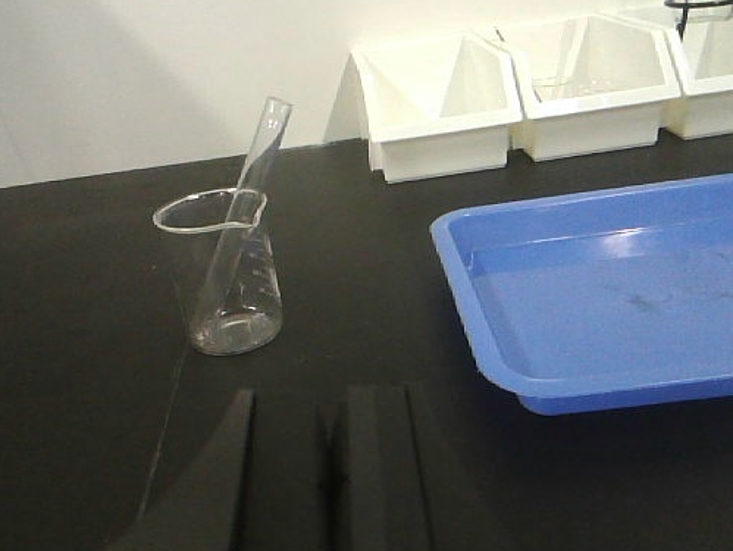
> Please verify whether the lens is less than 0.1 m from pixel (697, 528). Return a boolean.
false
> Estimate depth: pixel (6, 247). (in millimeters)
740 mm
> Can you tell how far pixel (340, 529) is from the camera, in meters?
0.084 m
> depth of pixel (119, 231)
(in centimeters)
74.2 cm
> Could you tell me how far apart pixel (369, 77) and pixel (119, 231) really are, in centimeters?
30.7 cm
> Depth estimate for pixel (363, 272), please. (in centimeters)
59.0 cm
